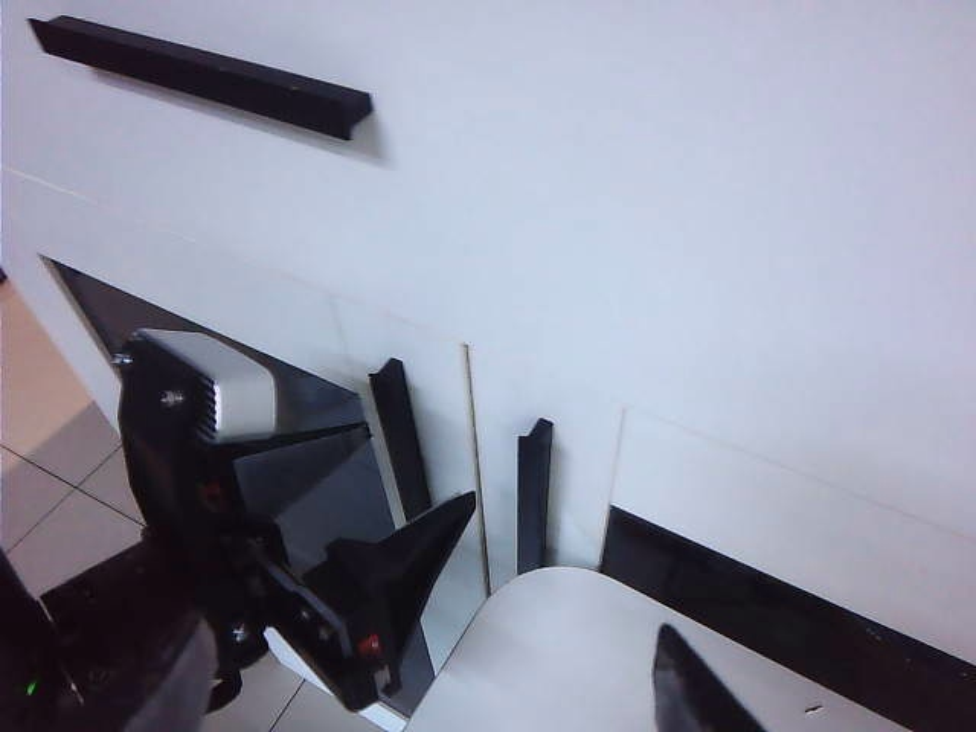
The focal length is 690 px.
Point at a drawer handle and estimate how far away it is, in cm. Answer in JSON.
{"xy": [316, 105], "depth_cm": 21.9}
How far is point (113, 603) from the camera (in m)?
0.24
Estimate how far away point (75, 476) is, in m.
1.34
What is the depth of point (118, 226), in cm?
36.9
